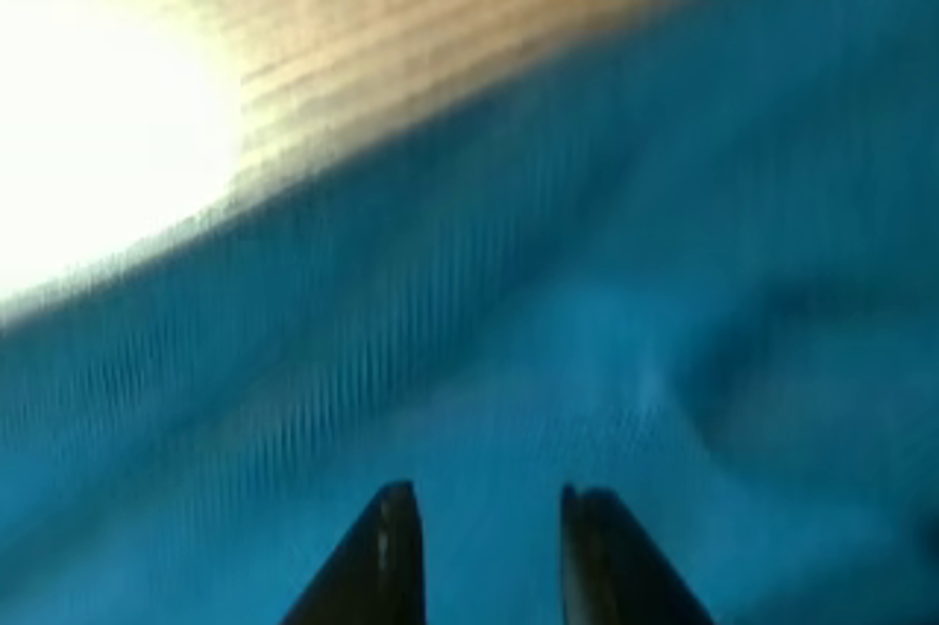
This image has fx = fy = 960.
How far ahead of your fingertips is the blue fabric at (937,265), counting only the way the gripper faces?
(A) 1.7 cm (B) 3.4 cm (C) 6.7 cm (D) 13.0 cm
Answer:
B
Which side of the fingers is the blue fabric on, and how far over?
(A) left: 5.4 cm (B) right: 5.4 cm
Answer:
B
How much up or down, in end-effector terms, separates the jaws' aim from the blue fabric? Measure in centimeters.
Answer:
Up: 1.1 cm.
